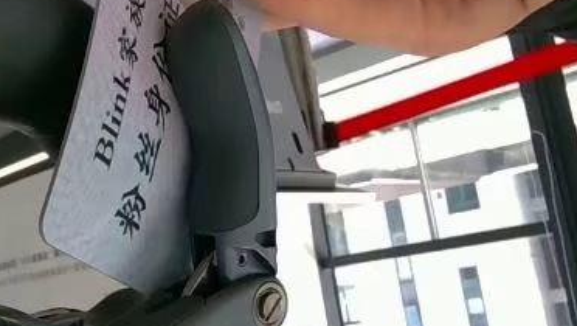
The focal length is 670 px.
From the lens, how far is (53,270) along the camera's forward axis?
3983 mm

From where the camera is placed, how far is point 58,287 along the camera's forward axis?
12.916ft

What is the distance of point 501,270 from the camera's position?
380.6 cm

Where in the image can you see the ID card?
[129, 98]

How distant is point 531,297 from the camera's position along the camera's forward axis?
3703 millimetres

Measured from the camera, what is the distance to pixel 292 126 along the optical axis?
1383mm

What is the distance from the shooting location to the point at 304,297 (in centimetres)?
400.8
